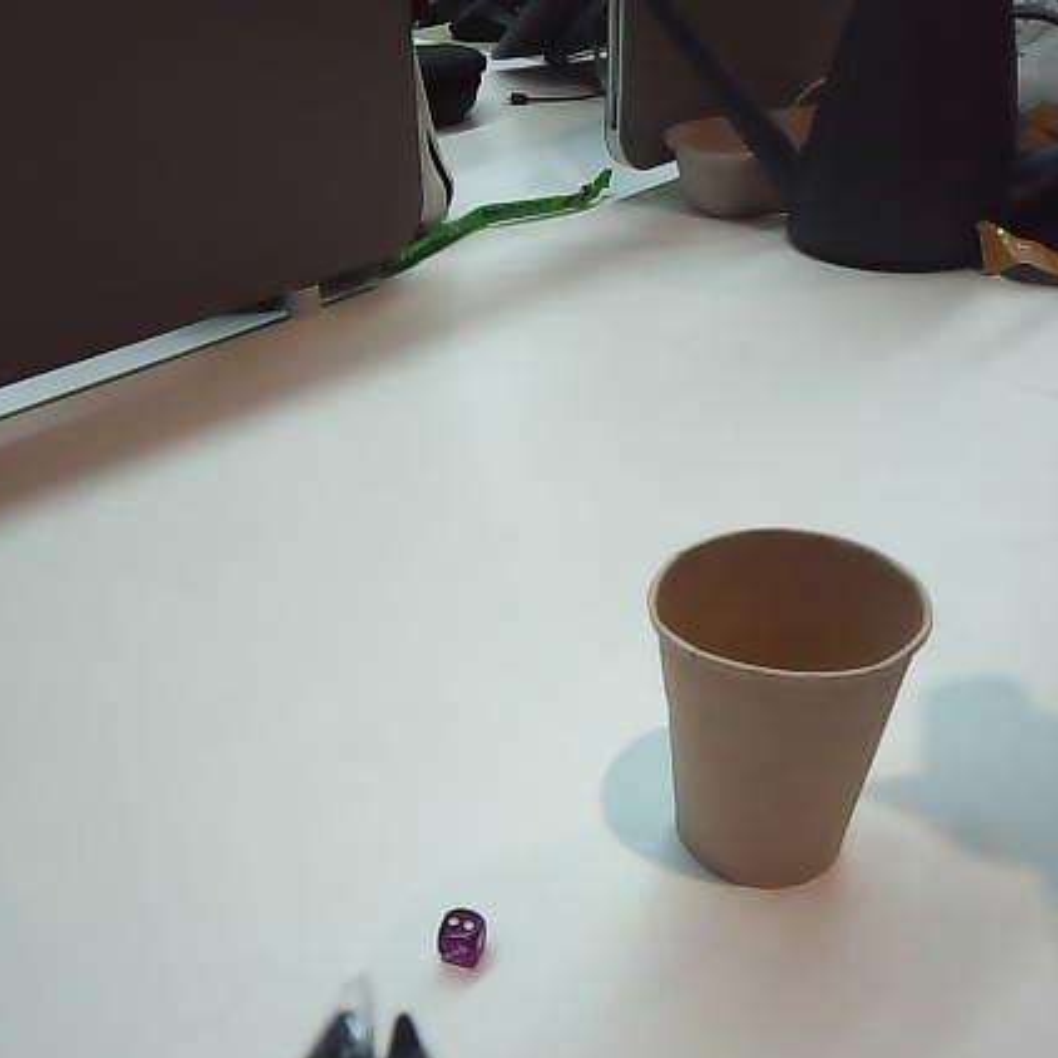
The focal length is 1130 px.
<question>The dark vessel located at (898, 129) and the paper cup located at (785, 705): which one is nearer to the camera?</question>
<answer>paper cup</answer>
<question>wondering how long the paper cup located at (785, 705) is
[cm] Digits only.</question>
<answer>10.8</answer>
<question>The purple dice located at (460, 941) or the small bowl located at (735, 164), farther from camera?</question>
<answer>small bowl</answer>
